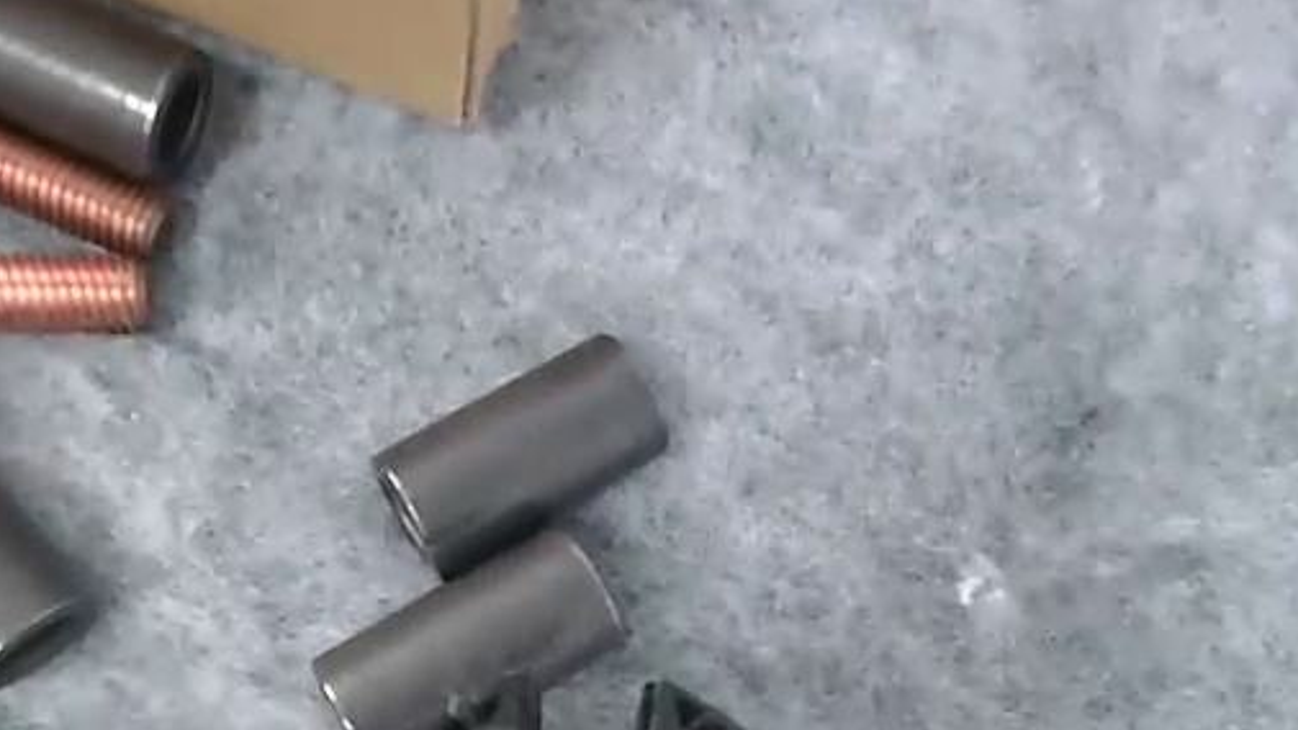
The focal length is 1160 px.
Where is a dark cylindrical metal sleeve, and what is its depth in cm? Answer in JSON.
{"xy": [471, 638], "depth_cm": 14.0}
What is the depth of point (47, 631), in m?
0.142
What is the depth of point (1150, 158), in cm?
18.4
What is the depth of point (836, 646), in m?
0.162
